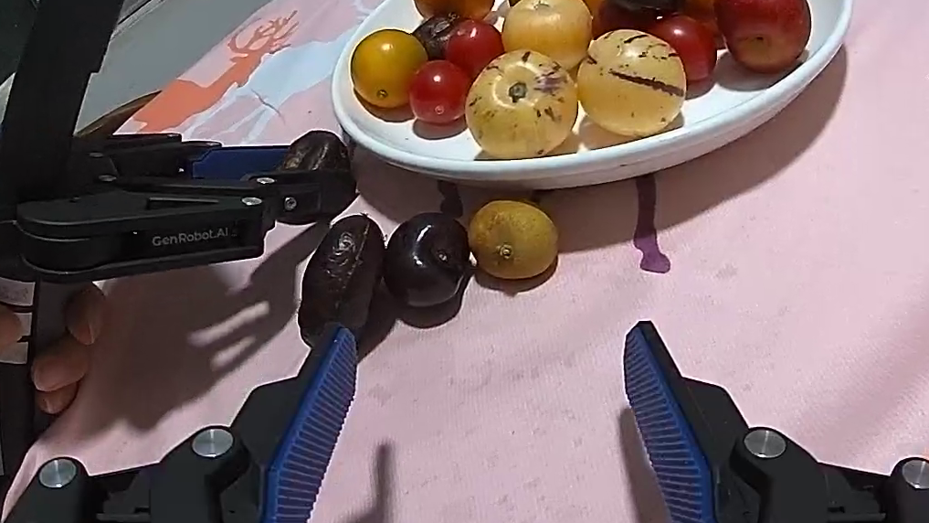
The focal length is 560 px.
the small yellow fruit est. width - 2.8 cm
